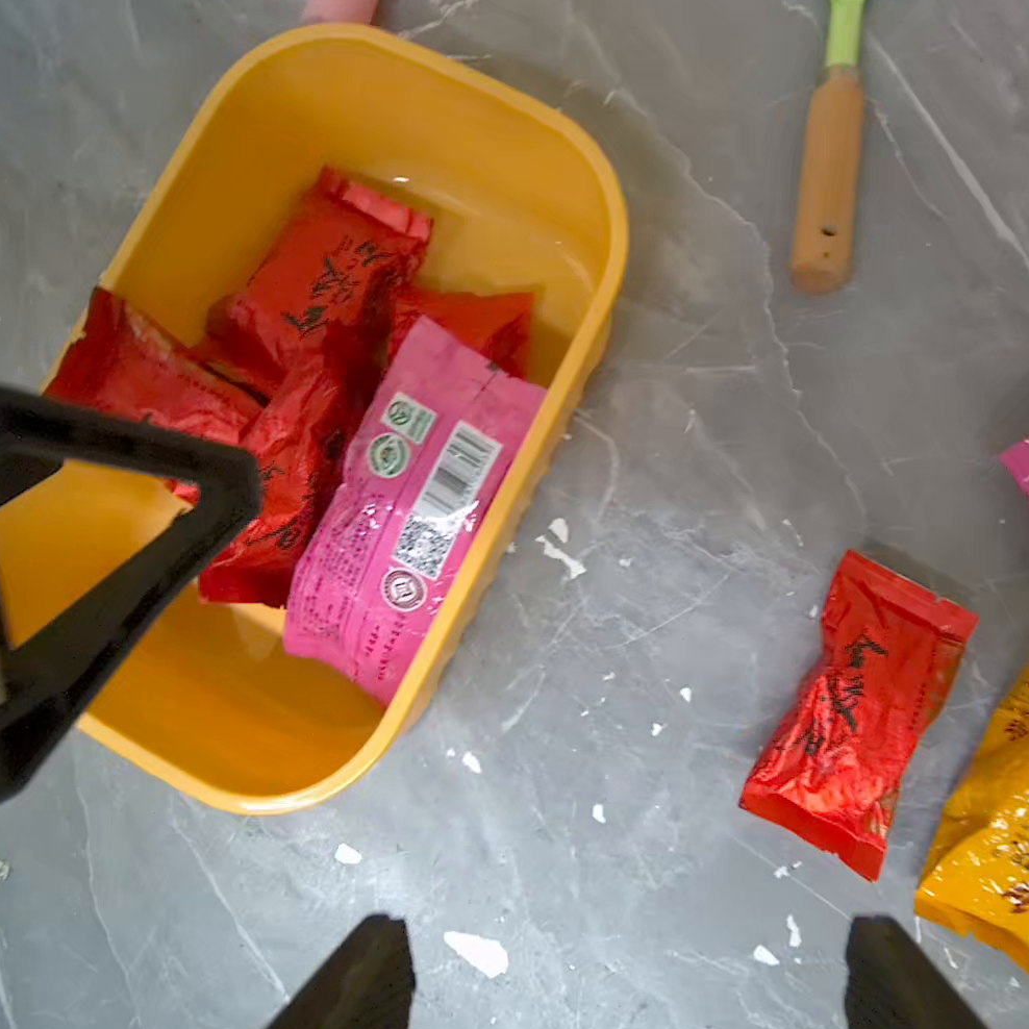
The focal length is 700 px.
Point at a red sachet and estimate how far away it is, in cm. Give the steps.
Pixel: (822, 786)
Endpoints: (807, 841), (917, 584)
Size in pixels = √((917 − 807)² + (841 − 584)²) = 280 px
True size ≈ 9.8 cm
Depth = focal length × true size / size in pixels = 700 × 9.8 / 280 = 24.5 cm
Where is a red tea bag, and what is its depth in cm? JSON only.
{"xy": [350, 248], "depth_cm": 28.2}
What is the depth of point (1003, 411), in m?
0.291
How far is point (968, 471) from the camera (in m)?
0.289
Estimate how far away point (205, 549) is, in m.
0.157
